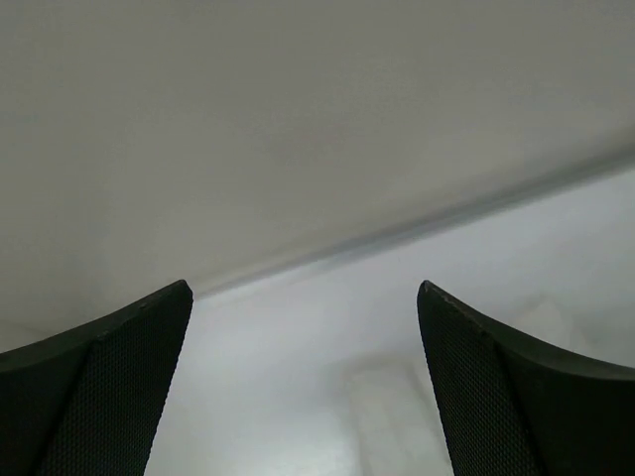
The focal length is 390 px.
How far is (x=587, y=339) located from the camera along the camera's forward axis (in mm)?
488

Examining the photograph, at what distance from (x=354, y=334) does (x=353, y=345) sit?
15 millimetres

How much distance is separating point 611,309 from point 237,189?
49.5 cm

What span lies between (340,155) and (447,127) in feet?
0.38

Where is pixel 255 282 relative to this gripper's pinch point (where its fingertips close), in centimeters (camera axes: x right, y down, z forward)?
(-8.6, 4.3, 43.1)

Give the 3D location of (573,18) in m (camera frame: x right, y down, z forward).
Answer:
(0.209, -0.183, 0.315)

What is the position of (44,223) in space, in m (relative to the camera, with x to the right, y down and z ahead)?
(-0.246, -0.016, 0.347)

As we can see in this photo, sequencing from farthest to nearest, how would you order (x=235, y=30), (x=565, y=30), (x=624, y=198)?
1. (x=624, y=198)
2. (x=565, y=30)
3. (x=235, y=30)

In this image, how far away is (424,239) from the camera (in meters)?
0.58

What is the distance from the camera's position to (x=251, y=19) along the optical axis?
237mm

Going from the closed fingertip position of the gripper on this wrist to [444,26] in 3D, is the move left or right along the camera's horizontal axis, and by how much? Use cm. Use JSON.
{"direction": "right", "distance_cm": 10.0}

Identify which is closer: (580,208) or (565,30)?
(565,30)

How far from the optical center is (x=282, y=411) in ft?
1.64

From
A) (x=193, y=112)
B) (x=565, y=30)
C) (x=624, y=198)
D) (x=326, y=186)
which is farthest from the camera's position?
(x=624, y=198)

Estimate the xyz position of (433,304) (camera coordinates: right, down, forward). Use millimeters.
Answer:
(38, 21, 127)

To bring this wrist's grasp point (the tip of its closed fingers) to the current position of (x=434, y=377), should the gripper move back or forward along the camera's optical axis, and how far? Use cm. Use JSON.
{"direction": "back", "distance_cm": 2.4}

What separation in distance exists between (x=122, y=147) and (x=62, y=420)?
0.27 metres

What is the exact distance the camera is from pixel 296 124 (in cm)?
33.0

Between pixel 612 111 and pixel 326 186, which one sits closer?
pixel 326 186

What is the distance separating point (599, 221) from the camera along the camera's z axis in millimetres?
555

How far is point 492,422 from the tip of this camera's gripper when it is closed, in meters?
0.08

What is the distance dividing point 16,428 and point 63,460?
0.02 meters

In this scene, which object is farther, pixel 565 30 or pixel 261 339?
pixel 261 339

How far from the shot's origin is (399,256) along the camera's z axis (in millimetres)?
571

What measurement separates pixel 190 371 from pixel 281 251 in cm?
20.8

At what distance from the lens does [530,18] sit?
0.988 feet

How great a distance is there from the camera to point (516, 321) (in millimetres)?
509
